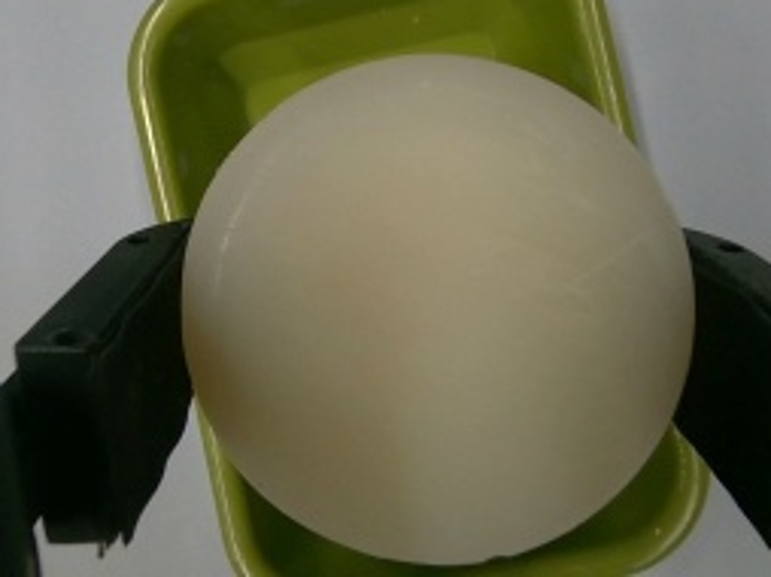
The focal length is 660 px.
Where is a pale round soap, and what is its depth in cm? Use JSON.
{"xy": [441, 283], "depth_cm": 7.4}
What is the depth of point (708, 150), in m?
0.157
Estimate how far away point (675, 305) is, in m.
0.079
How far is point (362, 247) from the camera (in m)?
0.074
